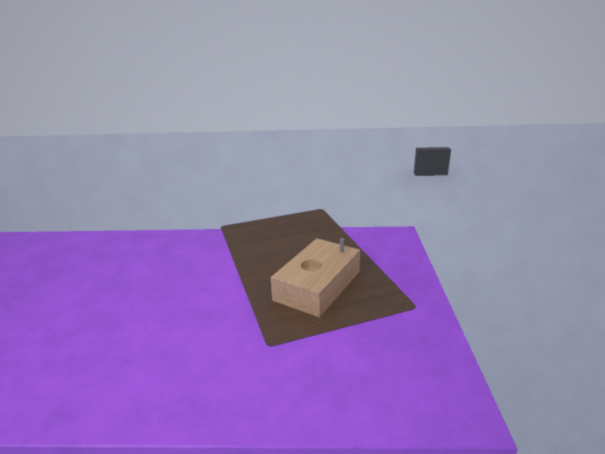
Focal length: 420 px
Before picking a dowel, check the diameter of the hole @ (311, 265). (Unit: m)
0.039
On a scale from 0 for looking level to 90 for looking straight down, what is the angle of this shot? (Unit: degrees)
27
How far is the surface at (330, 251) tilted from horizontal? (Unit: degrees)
0
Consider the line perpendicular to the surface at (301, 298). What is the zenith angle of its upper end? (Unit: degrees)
90
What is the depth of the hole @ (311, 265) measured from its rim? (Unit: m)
0.016
